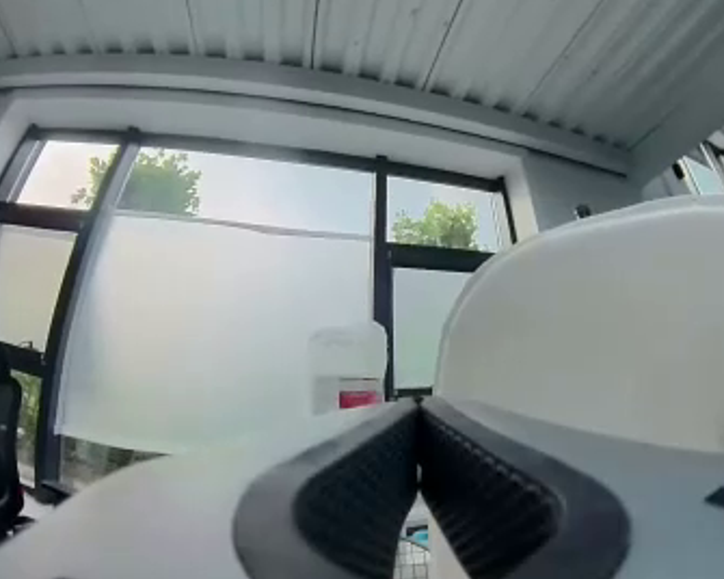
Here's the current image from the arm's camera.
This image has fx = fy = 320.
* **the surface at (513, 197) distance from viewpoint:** 2.00 metres
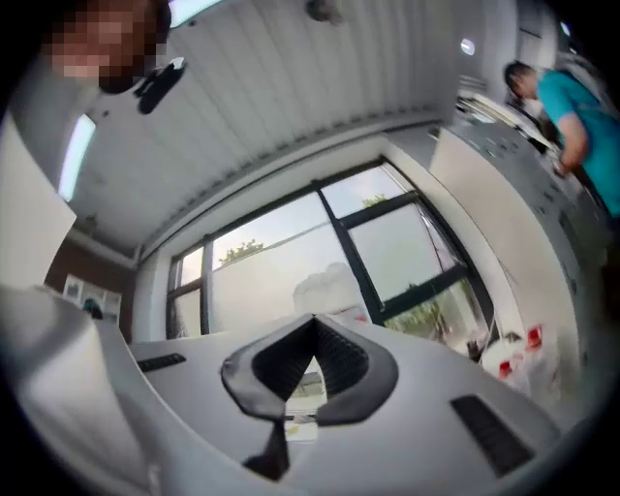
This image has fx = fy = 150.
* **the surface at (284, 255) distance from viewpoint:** 1.42 metres
